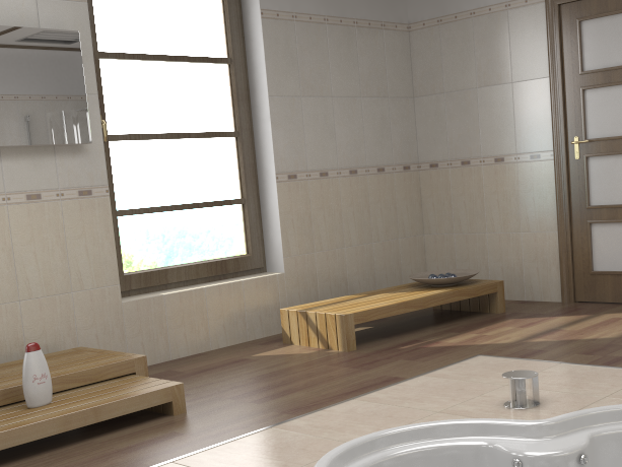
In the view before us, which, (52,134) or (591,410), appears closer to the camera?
(591,410)

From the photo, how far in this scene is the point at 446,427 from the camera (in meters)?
3.47

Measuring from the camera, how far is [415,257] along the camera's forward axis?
7048mm

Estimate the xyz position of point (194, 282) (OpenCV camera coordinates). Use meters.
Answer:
(-0.74, 0.32, 5.79)

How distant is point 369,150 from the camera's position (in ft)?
22.0

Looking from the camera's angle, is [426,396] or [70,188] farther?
[70,188]

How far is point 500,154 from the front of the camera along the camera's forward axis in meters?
6.53

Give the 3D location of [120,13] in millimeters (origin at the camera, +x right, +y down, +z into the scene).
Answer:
(-1123, -1294, 5476)

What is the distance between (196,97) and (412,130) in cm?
194

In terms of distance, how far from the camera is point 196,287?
5.61 m

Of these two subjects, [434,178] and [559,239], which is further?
[434,178]

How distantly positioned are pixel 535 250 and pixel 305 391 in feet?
8.96

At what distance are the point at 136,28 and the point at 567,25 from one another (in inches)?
111

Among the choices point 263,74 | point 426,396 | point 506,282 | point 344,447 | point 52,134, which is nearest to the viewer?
point 344,447

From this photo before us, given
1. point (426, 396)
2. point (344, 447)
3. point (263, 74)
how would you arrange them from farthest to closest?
point (263, 74) → point (426, 396) → point (344, 447)

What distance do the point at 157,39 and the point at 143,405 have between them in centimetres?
259

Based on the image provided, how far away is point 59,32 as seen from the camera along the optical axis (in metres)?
4.90

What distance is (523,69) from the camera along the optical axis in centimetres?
633

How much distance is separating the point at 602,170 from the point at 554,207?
0.43m

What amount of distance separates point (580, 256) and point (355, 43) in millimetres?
2223

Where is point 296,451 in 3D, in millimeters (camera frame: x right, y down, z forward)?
(-54, 818, 3350)

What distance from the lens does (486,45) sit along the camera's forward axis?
21.4 feet

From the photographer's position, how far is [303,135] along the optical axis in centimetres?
623
